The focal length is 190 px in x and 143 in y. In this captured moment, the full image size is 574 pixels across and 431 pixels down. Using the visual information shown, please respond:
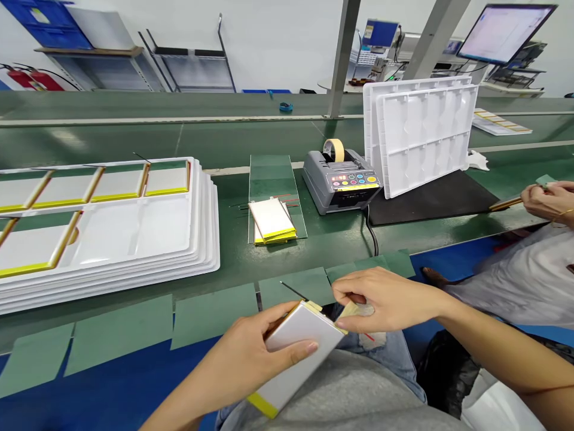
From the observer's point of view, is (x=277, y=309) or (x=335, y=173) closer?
(x=277, y=309)

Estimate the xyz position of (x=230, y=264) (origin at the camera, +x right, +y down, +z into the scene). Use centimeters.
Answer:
(-10.3, 12.3, 37.7)

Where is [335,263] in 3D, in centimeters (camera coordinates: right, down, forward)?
(9.8, 12.8, 36.3)

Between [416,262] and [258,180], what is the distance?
119.6cm

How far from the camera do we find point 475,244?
3.867ft

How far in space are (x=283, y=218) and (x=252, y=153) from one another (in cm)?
40.1

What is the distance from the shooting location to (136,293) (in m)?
0.362

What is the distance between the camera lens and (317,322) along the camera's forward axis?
20.0cm

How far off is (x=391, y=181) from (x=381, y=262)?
0.260 m

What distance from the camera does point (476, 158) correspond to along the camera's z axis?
61.5 cm

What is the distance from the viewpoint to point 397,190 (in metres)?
0.450

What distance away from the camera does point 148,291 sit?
36.0 cm

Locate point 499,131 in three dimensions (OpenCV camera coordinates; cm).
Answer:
(111.4, -59.2, 81.0)

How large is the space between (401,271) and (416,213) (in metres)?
0.195

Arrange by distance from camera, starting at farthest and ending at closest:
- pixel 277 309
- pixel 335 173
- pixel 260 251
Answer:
pixel 260 251, pixel 335 173, pixel 277 309

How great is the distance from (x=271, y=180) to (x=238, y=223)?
0.193 metres

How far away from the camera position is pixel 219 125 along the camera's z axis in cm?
78.1

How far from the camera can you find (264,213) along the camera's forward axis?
39.1cm

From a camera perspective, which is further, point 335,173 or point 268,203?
point 268,203

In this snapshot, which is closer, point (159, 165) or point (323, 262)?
point (323, 262)

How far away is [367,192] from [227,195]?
0.338 metres

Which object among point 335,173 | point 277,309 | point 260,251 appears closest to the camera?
point 277,309

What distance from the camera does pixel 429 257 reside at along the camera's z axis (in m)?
1.116
